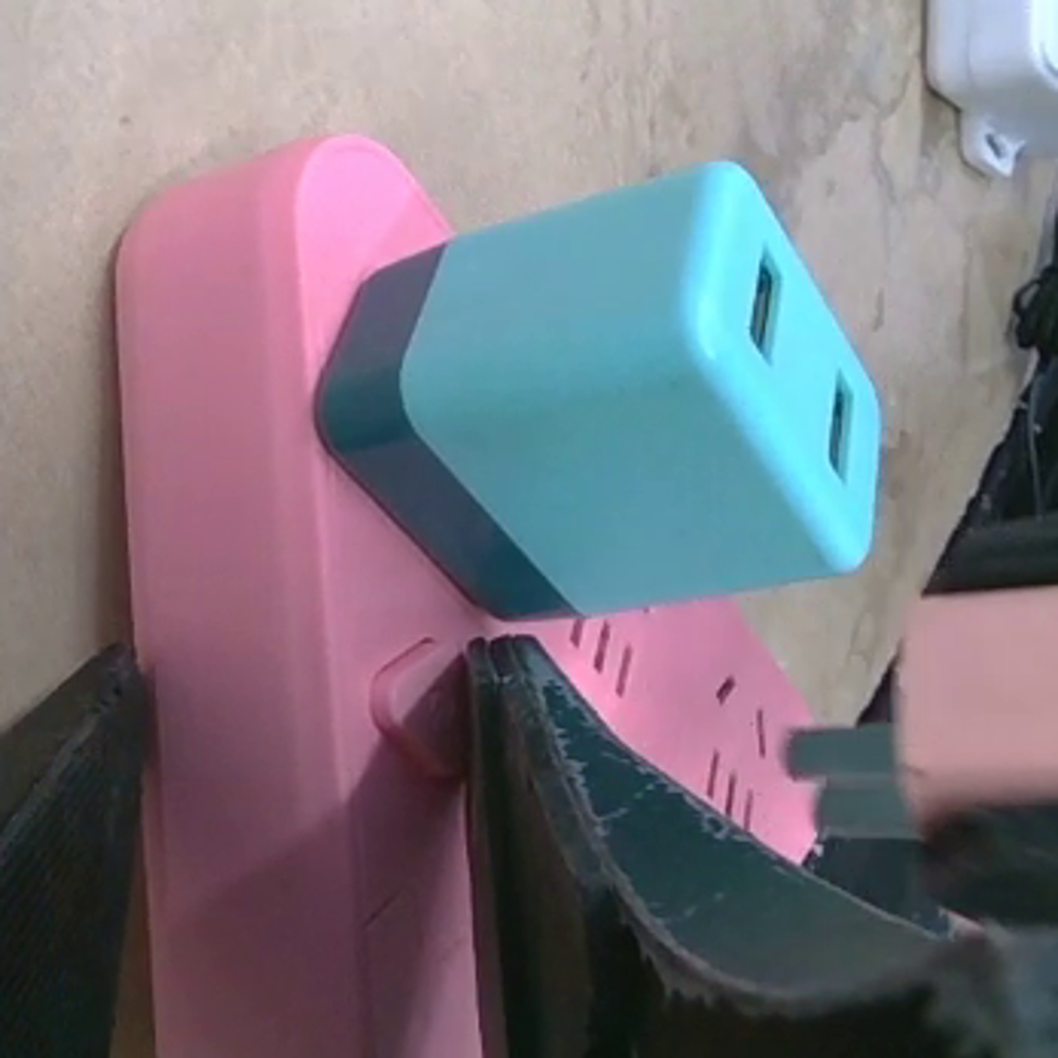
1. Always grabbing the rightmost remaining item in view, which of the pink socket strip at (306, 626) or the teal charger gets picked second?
the pink socket strip
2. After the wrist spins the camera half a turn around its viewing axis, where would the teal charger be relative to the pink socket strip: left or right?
left
